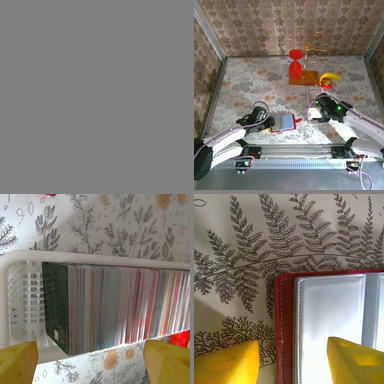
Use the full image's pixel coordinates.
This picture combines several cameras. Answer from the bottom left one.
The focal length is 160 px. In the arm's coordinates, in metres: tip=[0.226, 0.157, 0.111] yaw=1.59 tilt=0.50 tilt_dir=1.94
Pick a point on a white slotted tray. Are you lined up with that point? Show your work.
White slotted tray: at (0, 297)
Where the gripper would land: (66, 318)
Offset right in the picture: about -0.047 m
Offset up in the picture: about 0.022 m
Picture right, in the arm's axes = (cos(yaw), sin(yaw)) = (cos(1.59), sin(1.59)) = (-0.019, 1.000)
Picture up, in the arm's axes = (-sin(yaw), cos(yaw)) = (-1.000, -0.019)
Move = offset right * picture right + offset up * picture up = -0.047 * (-0.019, 1.000) + 0.022 * (-1.000, -0.019) = (-0.021, -0.047) m
Target = tip + move = (0.226, 0.157) + (-0.021, -0.047) = (0.205, 0.110) m
Distance to move = sqrt((-0.021)^2 + (-0.047)^2) = 0.051 m
Lined up (within 0.02 m)? 0.051 >= 0.02, so no
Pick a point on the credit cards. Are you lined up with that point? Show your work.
Credit cards: at (120, 308)
Where the gripper would land: (66, 318)
Offset right in the picture: about 0.056 m
Offset up in the picture: about -0.002 m
Picture right, in the arm's axes = (cos(yaw), sin(yaw)) = (cos(1.59), sin(1.59)) = (-0.019, 1.000)
Picture up, in the arm's axes = (-sin(yaw), cos(yaw)) = (-1.000, -0.019)
Move = offset right * picture right + offset up * picture up = 0.056 * (-0.019, 1.000) + (-0.002) * (-1.000, -0.019) = (0.001, 0.056) m
Target = tip + move = (0.226, 0.157) + (0.001, 0.056) = (0.227, 0.213) m
Distance to move = sqrt(0.001^2 + 0.056^2) = 0.056 m
Lined up (within 0.02 m)? 0.056 >= 0.02, so no
